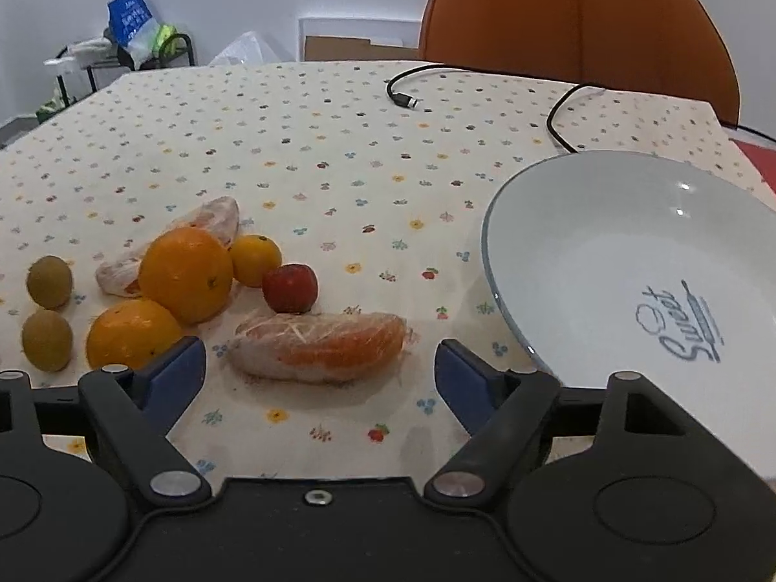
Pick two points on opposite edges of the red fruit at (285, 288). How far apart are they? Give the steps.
Real size ≈ 2.4 cm
Edges: (262, 288), (317, 288)
Apparent size = 317 - 262 = 55 px
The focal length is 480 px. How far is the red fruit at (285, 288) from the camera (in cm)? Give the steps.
Depth = focal length * real size / apparent size = 480 * 2.4 / 55 = 20.9 cm
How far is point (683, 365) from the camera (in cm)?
16.1
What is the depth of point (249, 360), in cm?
18.1
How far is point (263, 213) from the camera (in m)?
0.283
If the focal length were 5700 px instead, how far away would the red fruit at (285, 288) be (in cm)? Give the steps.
Depth = focal length * real size / apparent size = 5700 * 2.4 / 55 = 248.7 cm
